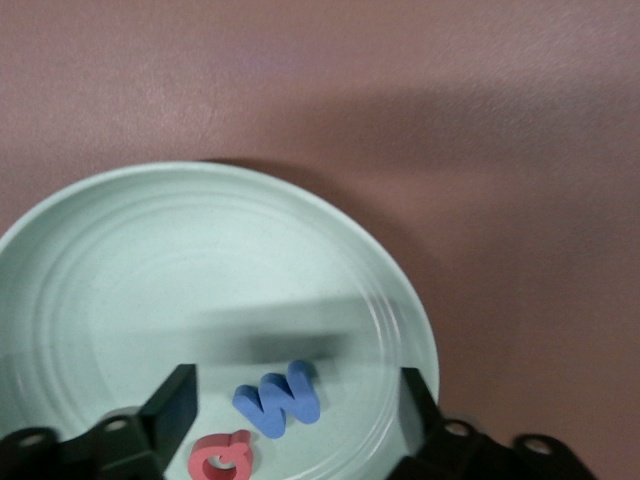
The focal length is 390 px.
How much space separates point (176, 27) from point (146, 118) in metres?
0.037

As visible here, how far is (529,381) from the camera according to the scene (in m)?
0.198

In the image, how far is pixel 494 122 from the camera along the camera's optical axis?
0.159m

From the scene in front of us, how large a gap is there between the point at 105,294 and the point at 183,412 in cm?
7.4

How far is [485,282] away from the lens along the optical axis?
18.1cm

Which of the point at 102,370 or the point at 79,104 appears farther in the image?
the point at 102,370

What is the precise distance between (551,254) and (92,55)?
0.696 feet

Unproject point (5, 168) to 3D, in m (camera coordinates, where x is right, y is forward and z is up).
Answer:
(-0.135, 0.163, 0.032)

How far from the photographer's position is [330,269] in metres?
0.172

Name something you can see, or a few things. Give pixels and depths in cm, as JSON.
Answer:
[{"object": "green plate", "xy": [150, 260], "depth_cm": 17.3}]

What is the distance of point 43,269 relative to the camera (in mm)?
167

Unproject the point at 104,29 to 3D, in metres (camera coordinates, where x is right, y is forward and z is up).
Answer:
(-0.084, 0.148, 0.083)

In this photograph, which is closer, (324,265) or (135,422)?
(135,422)

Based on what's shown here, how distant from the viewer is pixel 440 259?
0.177 metres

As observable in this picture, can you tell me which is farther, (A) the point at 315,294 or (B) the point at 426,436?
(A) the point at 315,294

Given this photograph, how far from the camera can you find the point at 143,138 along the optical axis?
0.160 metres

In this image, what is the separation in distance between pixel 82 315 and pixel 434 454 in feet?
0.543

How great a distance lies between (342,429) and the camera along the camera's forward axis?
0.651 ft
